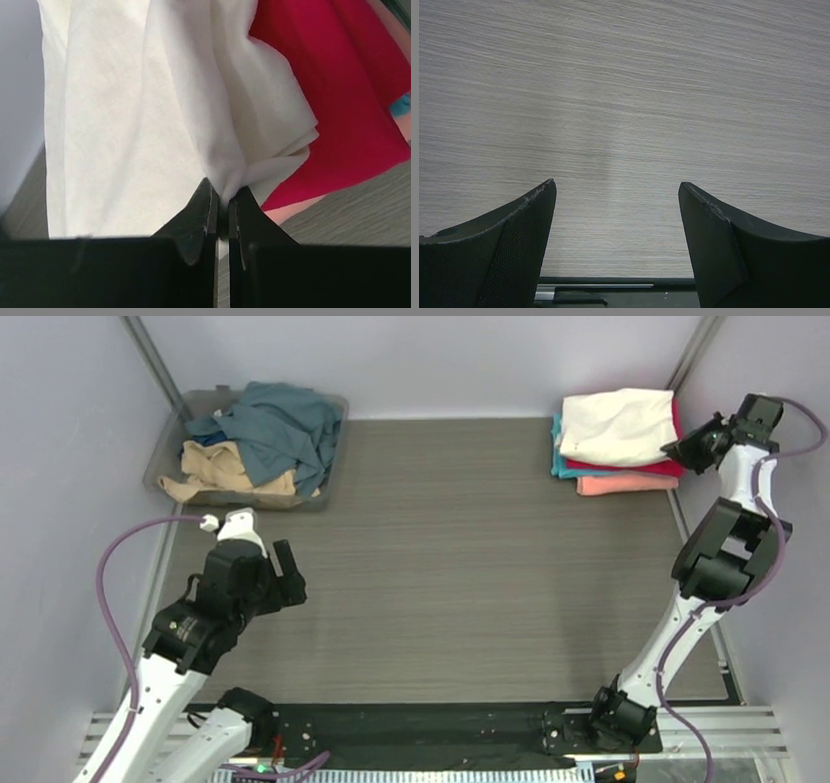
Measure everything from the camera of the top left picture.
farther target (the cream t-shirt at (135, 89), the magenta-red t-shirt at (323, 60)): cream t-shirt
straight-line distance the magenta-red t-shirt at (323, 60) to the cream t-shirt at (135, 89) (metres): 0.09
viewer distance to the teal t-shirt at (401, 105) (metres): 0.18
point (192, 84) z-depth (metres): 0.14
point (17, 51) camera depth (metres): 0.38
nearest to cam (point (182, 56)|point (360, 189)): point (182, 56)
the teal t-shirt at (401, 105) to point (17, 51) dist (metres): 0.36
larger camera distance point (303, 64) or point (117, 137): point (117, 137)
